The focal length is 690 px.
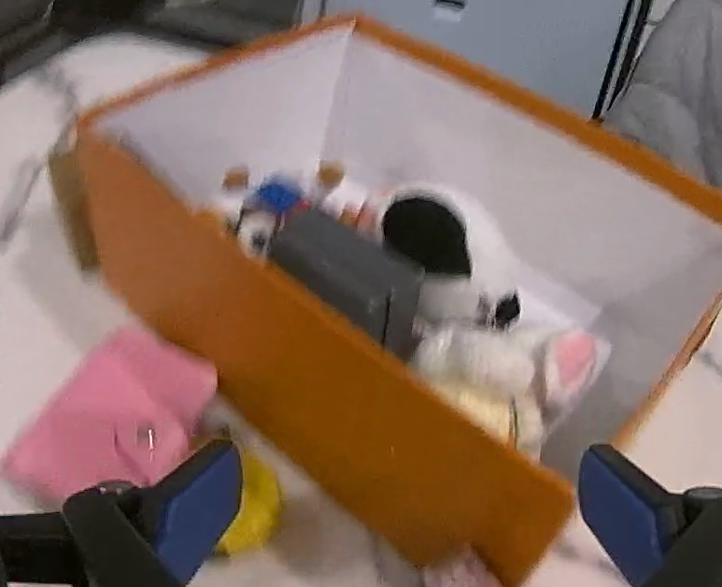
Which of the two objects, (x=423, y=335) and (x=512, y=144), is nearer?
(x=423, y=335)

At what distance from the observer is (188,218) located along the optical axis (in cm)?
28.4

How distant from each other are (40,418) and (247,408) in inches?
4.19

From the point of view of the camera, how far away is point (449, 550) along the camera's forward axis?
26.9cm

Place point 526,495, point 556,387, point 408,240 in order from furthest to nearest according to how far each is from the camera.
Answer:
1. point 408,240
2. point 556,387
3. point 526,495

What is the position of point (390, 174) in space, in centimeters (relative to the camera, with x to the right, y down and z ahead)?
(2.1, -8.5, 49.6)

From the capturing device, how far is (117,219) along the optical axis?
341mm

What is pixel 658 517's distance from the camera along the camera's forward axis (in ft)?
0.303

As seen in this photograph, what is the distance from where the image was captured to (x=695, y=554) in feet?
0.243

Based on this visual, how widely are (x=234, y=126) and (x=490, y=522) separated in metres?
0.293

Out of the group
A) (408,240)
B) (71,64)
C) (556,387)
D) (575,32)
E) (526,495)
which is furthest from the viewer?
(575,32)

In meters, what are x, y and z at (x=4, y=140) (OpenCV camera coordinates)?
(-0.296, -0.124, 0.516)

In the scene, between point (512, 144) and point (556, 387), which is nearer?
point (556, 387)

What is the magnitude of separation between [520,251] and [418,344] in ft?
0.512

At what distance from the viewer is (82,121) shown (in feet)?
1.087

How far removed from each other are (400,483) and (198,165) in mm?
246

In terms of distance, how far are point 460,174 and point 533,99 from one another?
0.082 meters

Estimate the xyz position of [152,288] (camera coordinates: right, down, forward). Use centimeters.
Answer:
(-10.7, -0.3, 34.9)

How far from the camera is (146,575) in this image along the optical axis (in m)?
0.072

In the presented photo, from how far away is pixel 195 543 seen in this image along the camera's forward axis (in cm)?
10.6

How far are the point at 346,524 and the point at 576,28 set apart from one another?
68.47 inches

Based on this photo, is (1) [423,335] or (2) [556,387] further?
(1) [423,335]

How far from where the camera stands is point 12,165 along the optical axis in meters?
0.490
